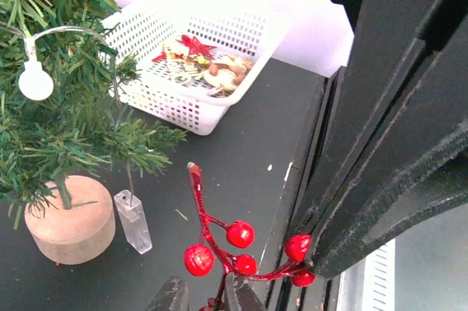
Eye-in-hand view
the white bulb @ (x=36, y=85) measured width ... 1.5 centimetres.
